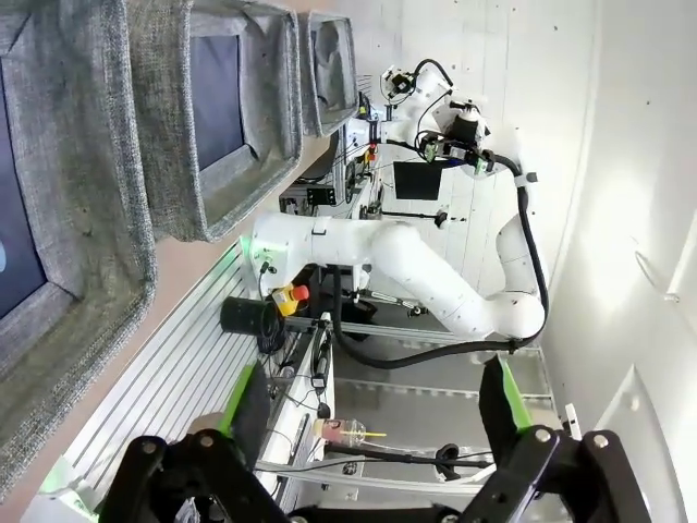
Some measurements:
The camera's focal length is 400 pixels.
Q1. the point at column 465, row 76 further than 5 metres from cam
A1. No

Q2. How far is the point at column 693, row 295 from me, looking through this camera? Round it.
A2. 1.5 metres

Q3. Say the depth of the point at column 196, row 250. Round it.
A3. 0.4 metres

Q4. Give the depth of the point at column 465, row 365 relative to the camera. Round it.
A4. 3.3 metres

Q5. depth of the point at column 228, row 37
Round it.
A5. 0.4 metres

